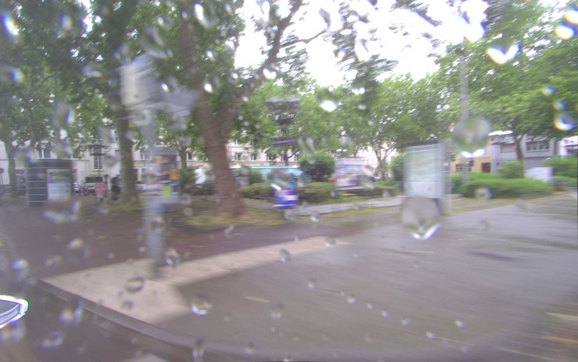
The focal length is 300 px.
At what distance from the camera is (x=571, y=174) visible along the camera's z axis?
20.4 m

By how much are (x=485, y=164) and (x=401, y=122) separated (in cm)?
2758

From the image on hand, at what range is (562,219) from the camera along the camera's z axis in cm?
895

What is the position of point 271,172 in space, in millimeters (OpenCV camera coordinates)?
(-1883, -1405, 30505)

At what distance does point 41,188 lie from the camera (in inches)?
670

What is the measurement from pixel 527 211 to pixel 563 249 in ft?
19.7

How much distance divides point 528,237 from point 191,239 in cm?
781

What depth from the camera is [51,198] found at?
17.0 metres

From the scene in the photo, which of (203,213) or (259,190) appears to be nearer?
(203,213)

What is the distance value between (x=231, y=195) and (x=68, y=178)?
13.3 m

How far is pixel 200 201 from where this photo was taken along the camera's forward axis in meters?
18.3

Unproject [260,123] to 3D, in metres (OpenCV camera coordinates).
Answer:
(-1.61, -3.42, 16.71)

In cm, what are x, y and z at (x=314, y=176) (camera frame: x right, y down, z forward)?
(257, -102, 2994)

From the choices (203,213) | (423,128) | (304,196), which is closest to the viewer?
(203,213)

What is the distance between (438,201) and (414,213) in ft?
3.00

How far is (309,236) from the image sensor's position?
23.3 feet

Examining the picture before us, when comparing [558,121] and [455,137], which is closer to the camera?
[558,121]

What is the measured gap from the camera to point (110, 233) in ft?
27.4

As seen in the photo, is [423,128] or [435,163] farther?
[423,128]

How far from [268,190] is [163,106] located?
15620 mm

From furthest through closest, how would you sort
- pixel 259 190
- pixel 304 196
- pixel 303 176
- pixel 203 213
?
pixel 303 176
pixel 259 190
pixel 304 196
pixel 203 213

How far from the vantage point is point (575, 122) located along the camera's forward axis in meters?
28.3

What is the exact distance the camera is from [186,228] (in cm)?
910
